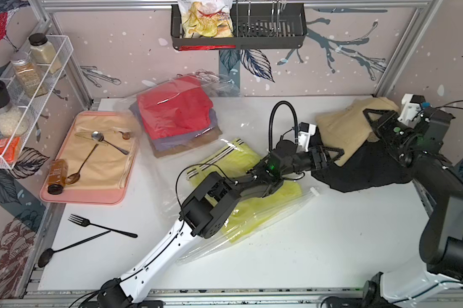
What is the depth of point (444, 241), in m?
0.466
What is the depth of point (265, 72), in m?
1.213
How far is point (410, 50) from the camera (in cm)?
106.4
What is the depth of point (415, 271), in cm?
54.3
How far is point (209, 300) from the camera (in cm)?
77.8
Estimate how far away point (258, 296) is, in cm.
78.9
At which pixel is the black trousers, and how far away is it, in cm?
(370, 166), 95.6 cm
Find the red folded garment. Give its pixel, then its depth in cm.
(178, 106), 107.6 cm
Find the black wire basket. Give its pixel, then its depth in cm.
(259, 23), 109.4 cm
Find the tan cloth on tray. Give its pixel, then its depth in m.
(101, 148), 1.078 m
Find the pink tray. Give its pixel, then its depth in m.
(95, 164), 1.033 m
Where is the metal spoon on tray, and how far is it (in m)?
(100, 138), 1.095 m
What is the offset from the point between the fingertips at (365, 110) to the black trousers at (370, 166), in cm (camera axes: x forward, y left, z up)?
6.4, -4.8, -17.2
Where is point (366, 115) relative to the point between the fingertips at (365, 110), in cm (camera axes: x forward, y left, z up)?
-2.1, 0.7, -1.3
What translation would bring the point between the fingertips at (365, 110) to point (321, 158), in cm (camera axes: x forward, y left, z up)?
-1.8, 13.2, -13.7
